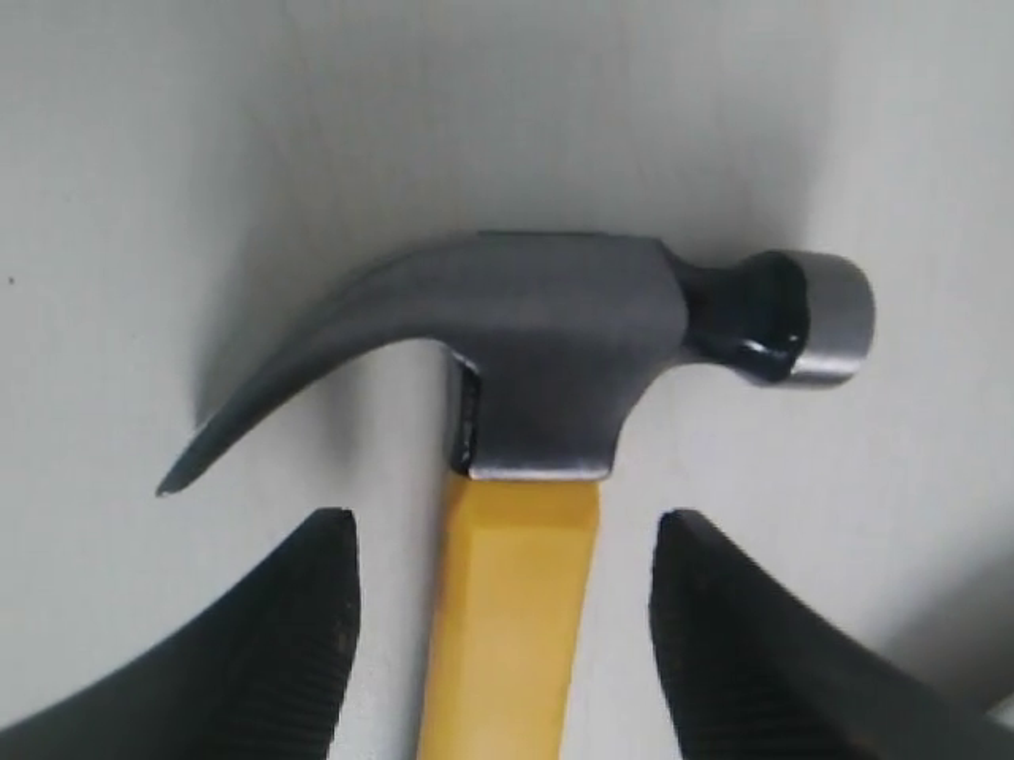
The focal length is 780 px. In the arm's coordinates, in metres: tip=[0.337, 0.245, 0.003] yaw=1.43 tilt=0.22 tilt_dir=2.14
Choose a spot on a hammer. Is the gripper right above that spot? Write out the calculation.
Hammer: at (558, 325)
Where the gripper would land: (501, 557)
Offset right in the picture ≈ 0.006 m
Offset up in the picture ≈ 0.037 m
Picture right, in the arm's axes = (cos(yaw), sin(yaw)) = (cos(1.43), sin(1.43)) = (0.140, 0.990)
Picture up, in the arm's axes = (-sin(yaw), cos(yaw)) = (-0.990, 0.140)
Move = offset right * picture right + offset up * picture up = 0.006 * (0.140, 0.990) + 0.037 * (-0.990, 0.140) = (-0.036, 0.011) m
Goal = tip + move = (0.337, 0.245) + (-0.036, 0.011) = (0.301, 0.256) m
Distance to move = sqrt((-0.036)^2 + 0.011^2) = 0.038 m
Lined up (within 0.02 m)? 0.038 >= 0.02, so no
